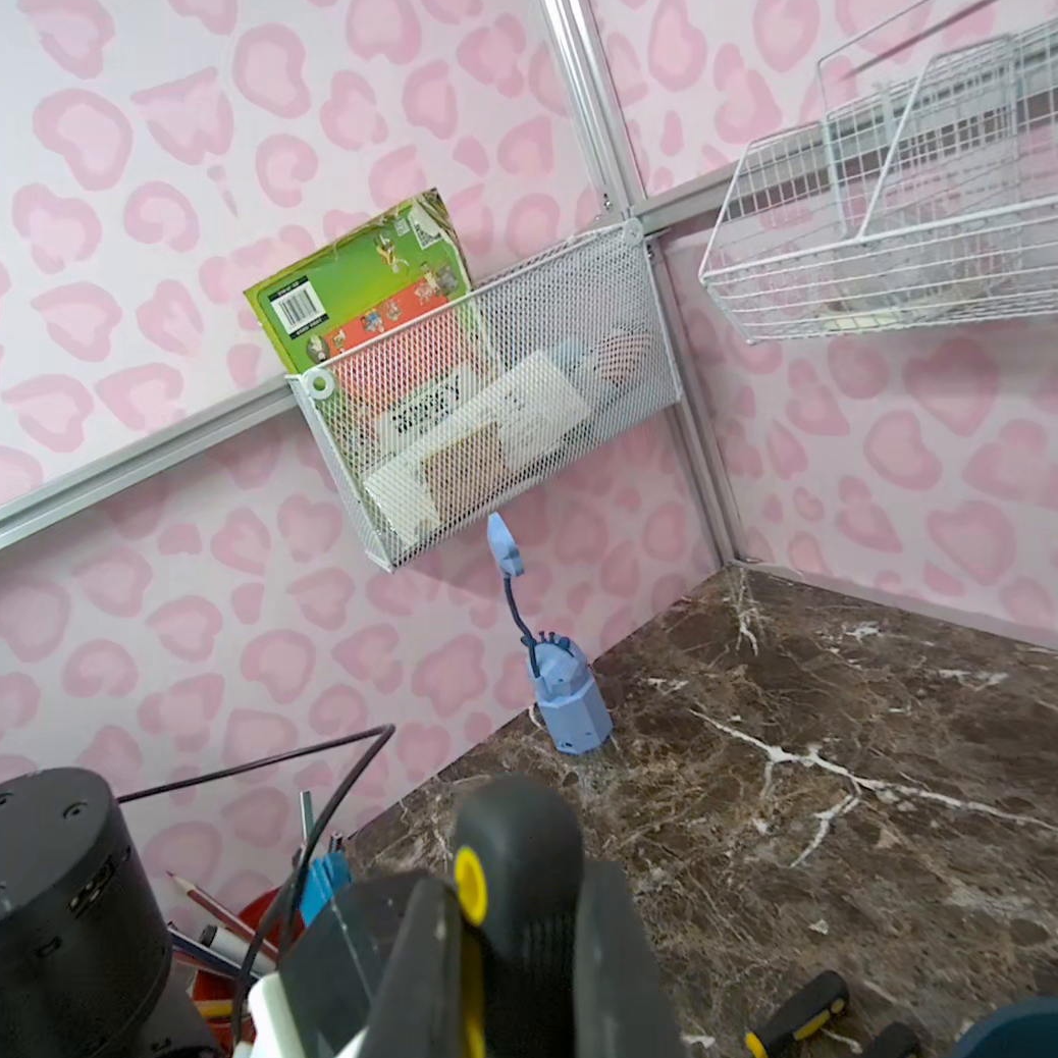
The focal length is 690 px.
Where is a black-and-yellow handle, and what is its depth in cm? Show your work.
Pixel: (817, 1000)
Edges: (752, 1056), (844, 981)
Size in the image = √((844 − 752)² + (1056 − 981)²) = 119 px
Real size ≈ 6.2 cm
Depth = focal length × real size ÷ size in the image = 690 × 6.2 ÷ 119 = 35.9 cm
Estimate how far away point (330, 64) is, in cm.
63.1
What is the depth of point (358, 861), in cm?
64.3
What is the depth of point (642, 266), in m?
0.651
